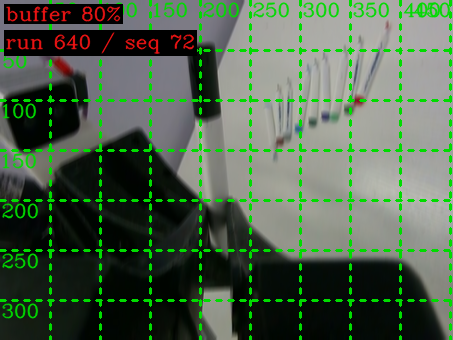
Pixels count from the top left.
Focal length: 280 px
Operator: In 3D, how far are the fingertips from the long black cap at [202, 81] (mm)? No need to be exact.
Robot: 65 mm.
